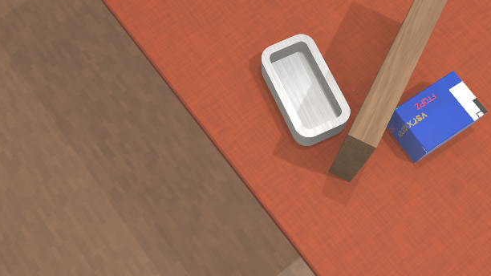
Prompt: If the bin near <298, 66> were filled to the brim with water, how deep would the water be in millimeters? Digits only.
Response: 23

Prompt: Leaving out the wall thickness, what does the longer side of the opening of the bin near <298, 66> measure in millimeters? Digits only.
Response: 88

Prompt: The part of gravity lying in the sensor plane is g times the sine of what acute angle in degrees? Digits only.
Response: 16

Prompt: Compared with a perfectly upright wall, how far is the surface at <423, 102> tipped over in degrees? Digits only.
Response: 90

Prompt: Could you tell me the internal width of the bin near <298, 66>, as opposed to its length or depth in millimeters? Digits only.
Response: 41

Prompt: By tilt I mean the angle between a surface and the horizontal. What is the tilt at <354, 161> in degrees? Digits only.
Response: 90

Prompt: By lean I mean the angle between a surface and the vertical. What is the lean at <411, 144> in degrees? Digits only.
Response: 0

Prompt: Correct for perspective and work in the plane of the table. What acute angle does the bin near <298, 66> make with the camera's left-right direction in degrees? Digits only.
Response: 66

